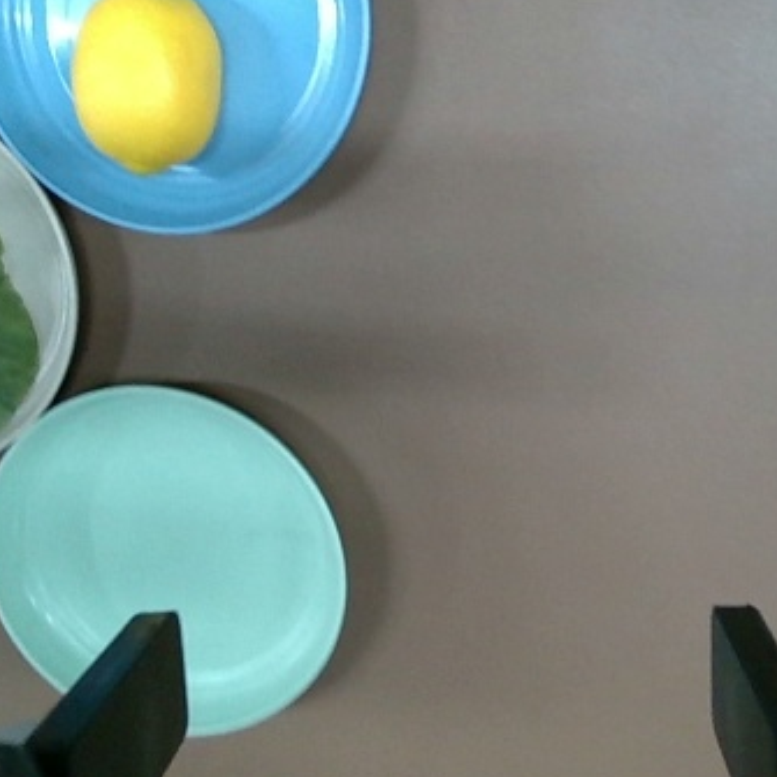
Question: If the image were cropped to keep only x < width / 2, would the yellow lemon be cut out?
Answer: no

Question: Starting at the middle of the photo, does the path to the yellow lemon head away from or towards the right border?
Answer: away from

